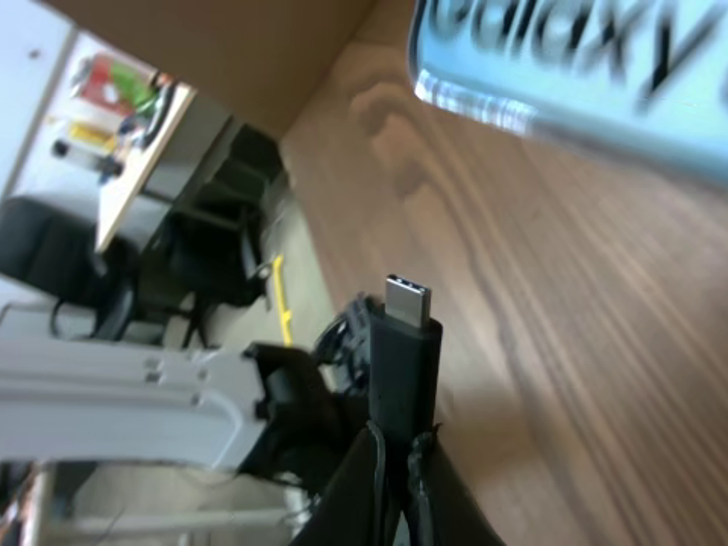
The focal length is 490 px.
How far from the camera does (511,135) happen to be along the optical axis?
1.438 feet

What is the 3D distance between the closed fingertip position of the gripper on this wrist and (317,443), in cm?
25.0

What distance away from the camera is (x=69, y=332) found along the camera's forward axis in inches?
100.41

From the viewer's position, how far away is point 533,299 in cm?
37.7

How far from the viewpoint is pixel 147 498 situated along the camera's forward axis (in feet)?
8.226

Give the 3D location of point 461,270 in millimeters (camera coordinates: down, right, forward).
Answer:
(-2, 89, 442)

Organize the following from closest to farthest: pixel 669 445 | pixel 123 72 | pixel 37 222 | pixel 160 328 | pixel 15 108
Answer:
1. pixel 669 445
2. pixel 123 72
3. pixel 15 108
4. pixel 37 222
5. pixel 160 328

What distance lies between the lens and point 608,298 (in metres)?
0.332

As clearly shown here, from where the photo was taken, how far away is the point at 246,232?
2.495 m

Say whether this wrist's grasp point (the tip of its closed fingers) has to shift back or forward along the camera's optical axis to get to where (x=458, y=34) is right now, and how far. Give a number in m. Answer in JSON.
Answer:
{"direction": "back", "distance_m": 0.023}

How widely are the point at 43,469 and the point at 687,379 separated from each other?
55.99 inches

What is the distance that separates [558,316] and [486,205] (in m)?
0.130

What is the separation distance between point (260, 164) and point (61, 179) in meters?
0.875

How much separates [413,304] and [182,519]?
190.3 cm

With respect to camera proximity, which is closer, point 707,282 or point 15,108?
point 707,282

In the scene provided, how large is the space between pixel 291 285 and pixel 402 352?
212.5cm

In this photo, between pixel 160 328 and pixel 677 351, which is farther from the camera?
pixel 160 328

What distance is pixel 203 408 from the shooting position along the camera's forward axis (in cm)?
29.2

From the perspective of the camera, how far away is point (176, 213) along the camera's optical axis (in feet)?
8.051

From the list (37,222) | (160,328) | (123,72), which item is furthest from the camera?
(160,328)

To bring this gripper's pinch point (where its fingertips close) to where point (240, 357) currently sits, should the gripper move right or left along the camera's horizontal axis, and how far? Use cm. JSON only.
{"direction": "left", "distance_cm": 9.0}

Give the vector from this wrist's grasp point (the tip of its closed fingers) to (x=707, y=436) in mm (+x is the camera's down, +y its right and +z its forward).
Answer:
(59, 190, 171)

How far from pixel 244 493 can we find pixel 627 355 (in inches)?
73.15

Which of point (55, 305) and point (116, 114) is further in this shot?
point (55, 305)

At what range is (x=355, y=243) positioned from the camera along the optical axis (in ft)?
1.891

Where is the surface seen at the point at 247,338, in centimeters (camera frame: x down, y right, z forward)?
(30.9, -53.7, 235.2)

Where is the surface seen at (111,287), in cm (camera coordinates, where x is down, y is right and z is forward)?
(6.8, -118.4, 240.2)
